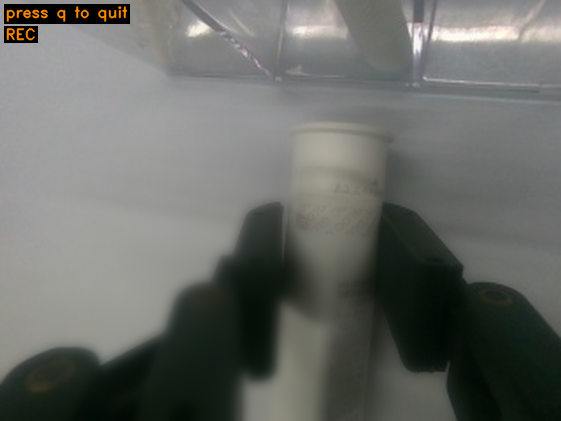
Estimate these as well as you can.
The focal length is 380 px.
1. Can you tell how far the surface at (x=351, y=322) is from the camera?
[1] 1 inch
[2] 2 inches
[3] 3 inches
3
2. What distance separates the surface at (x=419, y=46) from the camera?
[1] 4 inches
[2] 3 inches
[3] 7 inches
1
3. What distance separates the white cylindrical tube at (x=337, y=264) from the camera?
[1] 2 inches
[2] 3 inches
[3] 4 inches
2
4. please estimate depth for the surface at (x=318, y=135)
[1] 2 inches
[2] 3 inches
2
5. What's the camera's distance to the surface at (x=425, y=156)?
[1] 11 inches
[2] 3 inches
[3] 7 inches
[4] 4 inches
4
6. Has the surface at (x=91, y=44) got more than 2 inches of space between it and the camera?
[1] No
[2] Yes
2
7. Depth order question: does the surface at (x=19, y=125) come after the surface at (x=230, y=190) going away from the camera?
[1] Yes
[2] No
1
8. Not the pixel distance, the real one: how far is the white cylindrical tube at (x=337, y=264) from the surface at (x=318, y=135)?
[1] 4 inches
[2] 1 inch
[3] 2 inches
2
